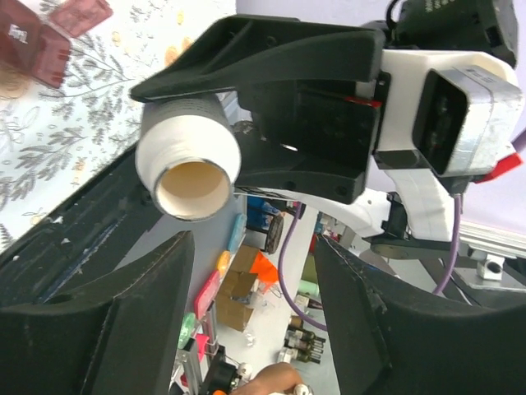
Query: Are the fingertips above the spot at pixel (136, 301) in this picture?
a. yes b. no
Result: a
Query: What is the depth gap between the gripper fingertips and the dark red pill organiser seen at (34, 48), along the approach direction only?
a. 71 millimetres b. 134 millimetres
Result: b
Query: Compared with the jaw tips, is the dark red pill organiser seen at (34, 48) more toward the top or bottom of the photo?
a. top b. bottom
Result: a
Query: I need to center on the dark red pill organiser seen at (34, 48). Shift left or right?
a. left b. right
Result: a
